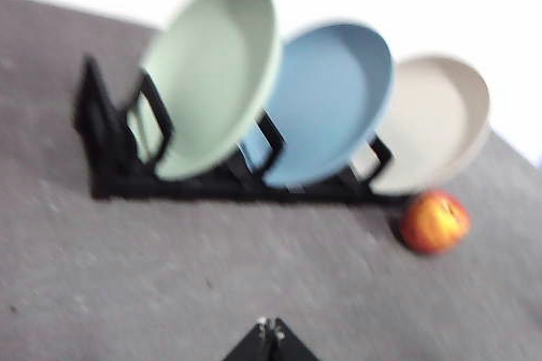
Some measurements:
Of the two sideways gaps around the rack seen at (x=119, y=174), is the gap to the left border the smaller one? Yes
If this picture were projected onto a screen, which side would the apple be on for the audience in front: left or right? Right
